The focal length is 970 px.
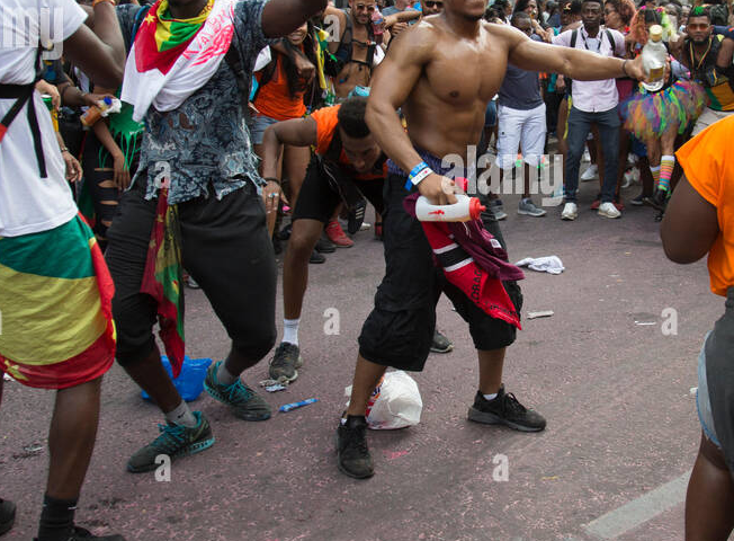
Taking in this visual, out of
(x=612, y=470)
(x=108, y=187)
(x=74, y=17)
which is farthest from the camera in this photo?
(x=108, y=187)

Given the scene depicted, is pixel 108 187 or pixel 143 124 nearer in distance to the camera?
pixel 143 124

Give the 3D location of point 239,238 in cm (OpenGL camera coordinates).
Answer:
(-50, 13, -398)

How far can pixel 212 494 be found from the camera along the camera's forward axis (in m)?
3.87

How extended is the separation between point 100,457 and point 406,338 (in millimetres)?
1361

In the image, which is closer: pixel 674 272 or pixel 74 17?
pixel 74 17

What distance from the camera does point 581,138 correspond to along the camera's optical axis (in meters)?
9.53

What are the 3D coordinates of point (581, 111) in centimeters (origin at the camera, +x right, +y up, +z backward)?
(212, 158, -938)

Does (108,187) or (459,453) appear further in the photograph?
(108,187)

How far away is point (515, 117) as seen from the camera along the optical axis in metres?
9.52

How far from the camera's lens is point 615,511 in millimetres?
3561

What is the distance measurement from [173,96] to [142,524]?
1.59 metres

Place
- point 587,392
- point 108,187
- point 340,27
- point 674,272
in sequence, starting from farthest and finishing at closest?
point 340,27
point 674,272
point 108,187
point 587,392

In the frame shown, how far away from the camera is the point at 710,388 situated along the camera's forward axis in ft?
7.84

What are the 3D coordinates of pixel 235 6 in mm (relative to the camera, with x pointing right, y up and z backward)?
(-504, 1030, -3837)

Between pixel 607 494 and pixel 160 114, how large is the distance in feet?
7.48

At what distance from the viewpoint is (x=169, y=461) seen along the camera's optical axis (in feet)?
13.5

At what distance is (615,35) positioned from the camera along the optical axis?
928cm

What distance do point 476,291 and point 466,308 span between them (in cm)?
28

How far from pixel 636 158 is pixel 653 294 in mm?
3926

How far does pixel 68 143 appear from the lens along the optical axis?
690 cm

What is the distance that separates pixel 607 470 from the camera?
3.91m

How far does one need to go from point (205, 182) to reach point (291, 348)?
1.47m
